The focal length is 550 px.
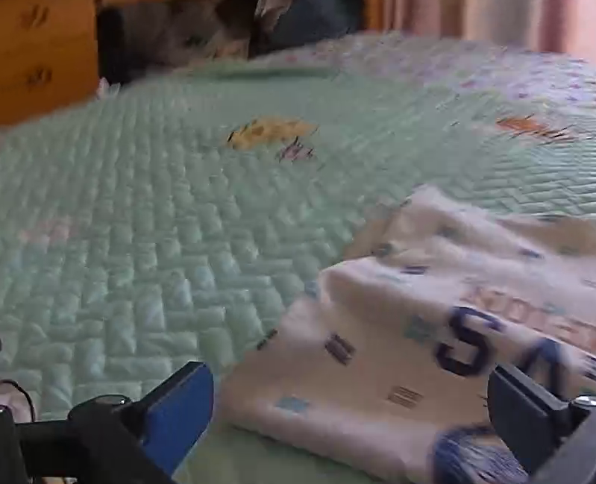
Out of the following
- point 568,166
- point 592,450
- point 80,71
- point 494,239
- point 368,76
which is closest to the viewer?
point 592,450

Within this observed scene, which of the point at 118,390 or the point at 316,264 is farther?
the point at 316,264

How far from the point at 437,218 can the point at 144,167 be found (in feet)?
0.923

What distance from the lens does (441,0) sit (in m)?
2.052

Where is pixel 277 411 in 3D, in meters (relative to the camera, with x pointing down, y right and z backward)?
(0.068, -0.009, -0.217)

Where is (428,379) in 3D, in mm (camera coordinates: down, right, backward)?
(60, 56, -231)

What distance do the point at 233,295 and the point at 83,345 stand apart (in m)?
0.090

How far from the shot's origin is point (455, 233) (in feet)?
1.136

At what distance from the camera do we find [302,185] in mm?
465

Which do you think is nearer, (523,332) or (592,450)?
(592,450)

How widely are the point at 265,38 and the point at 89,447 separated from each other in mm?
2253

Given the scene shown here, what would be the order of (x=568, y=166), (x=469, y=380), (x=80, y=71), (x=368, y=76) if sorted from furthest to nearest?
1. (x=80, y=71)
2. (x=368, y=76)
3. (x=568, y=166)
4. (x=469, y=380)

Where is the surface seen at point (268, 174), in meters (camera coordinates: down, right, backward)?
(-0.059, -0.026, -0.488)

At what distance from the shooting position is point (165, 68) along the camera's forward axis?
196.3 centimetres

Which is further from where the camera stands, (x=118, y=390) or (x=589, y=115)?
(x=589, y=115)

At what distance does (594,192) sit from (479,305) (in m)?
0.281

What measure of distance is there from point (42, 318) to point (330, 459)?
18.5cm

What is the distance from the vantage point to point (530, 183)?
47.8 cm

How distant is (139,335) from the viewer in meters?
0.281

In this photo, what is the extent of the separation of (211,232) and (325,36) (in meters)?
1.881

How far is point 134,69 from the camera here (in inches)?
75.53

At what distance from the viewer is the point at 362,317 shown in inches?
10.15

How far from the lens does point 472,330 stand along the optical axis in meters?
0.241
